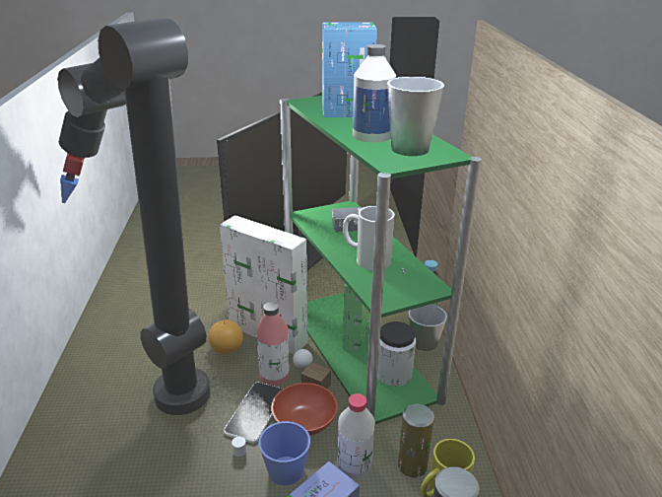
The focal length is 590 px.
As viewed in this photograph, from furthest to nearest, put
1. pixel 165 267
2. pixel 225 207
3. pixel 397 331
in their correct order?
1. pixel 225 207
2. pixel 397 331
3. pixel 165 267

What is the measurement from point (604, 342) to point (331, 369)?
0.597m

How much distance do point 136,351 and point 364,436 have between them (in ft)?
2.002

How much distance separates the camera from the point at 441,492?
0.889 metres

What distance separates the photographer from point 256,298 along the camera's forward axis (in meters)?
1.323

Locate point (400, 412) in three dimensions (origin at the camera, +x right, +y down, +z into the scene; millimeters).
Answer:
(138, 327, 1177)

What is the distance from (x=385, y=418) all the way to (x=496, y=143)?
43.80 inches

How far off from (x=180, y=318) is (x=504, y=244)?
3.805 feet

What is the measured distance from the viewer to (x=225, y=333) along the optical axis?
1.296 metres

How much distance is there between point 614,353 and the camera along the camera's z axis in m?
1.254

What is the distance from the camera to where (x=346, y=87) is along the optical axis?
109.5 centimetres

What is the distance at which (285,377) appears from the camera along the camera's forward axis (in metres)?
1.255

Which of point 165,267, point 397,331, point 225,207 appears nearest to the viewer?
point 165,267

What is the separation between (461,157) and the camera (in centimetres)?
95.3

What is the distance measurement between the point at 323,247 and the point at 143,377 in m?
0.482

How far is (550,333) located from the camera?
1.565m

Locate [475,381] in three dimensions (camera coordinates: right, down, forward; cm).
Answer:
(54.3, 49.9, 222.9)

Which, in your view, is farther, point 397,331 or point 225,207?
point 225,207

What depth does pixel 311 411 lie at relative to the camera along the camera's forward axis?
118.2 centimetres

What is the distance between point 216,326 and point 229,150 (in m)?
0.396

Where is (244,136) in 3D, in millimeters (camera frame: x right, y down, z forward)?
(-199, -258, 1362)
